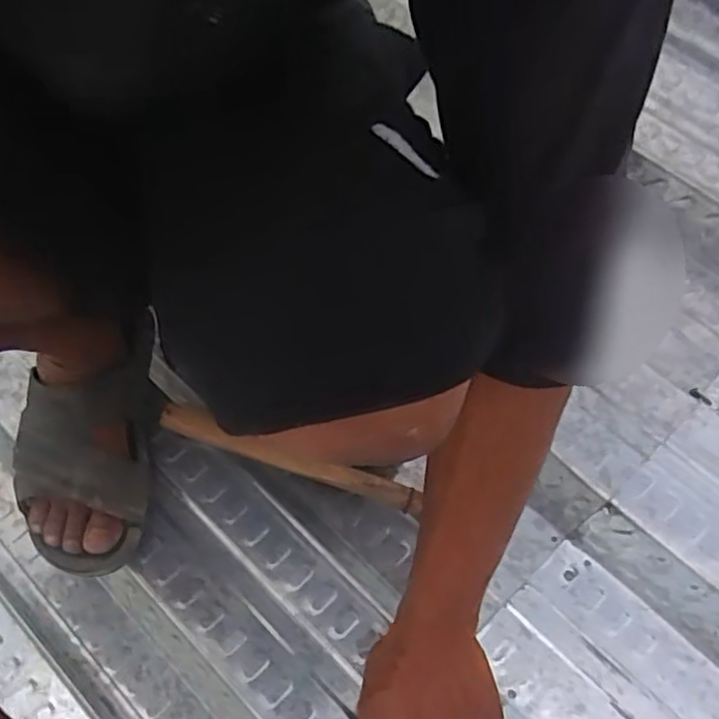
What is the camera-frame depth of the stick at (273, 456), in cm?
59.5
